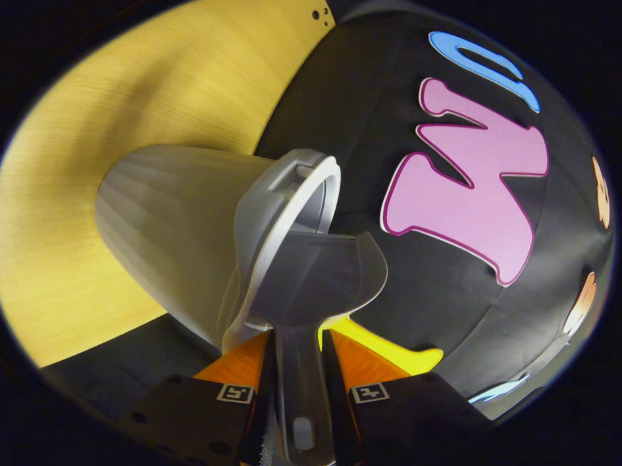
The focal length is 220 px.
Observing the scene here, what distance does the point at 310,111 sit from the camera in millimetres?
384

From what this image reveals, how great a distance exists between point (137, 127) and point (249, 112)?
265 mm

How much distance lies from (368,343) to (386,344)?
3.3 centimetres

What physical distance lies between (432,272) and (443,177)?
0.17 metres

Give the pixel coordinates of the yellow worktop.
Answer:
[93,128]

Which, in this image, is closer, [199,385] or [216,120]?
[199,385]

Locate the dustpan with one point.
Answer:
[319,280]

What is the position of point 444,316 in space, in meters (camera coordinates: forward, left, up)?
(0.276, -0.227, -0.155)

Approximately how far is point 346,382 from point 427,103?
1.494 feet

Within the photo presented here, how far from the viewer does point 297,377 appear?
0.08 meters

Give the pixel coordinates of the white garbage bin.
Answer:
[185,227]

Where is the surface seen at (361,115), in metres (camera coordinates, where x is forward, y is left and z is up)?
(0.337, -0.099, 0.254)

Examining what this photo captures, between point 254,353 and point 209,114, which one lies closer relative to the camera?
point 254,353

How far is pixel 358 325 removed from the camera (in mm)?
332

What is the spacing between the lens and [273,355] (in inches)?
3.74

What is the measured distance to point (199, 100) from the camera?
0.838 ft

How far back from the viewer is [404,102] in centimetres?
29.8

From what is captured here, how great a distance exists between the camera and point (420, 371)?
27.9cm

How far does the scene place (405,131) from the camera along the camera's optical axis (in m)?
0.30
